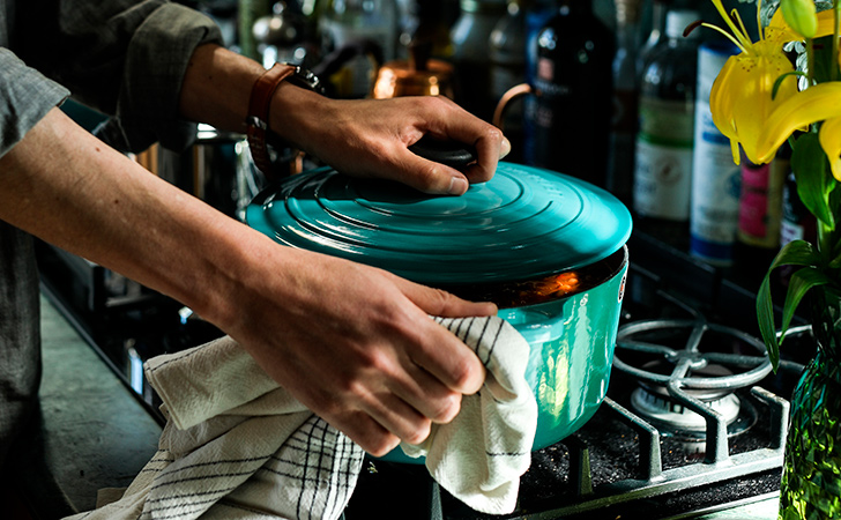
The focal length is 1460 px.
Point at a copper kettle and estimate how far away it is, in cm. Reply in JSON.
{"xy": [415, 75], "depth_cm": 161.4}
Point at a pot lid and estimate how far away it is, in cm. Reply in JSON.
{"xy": [447, 224], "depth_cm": 102.6}
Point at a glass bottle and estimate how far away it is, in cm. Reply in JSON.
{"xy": [668, 134], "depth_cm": 152.9}
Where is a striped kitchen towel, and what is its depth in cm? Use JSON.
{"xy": [486, 422], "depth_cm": 94.1}
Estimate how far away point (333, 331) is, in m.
0.93
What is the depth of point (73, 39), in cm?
124.4
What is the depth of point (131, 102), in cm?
125.3
